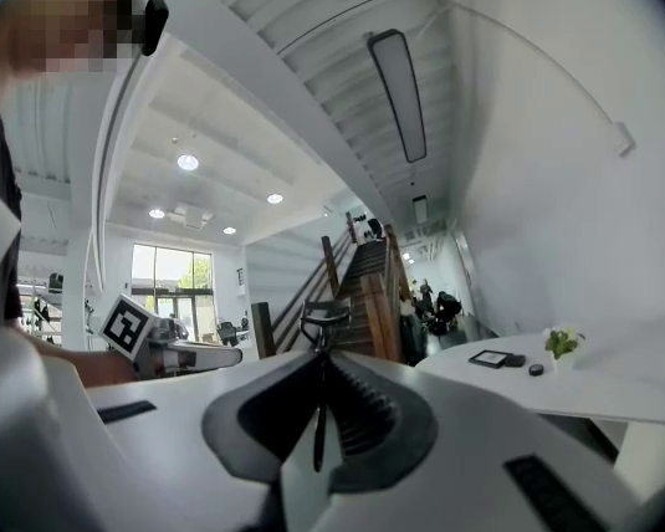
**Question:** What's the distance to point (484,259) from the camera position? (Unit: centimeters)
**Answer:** It's about 220.1 cm away.

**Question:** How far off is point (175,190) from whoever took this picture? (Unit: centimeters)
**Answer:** I'd estimate 427.5 cm.

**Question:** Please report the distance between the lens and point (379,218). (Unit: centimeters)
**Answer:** Estimated at 314.1 cm.

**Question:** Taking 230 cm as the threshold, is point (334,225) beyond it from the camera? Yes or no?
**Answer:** yes

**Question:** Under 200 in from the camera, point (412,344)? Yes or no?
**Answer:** yes

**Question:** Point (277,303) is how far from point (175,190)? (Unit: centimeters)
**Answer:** roughly 508.4 cm

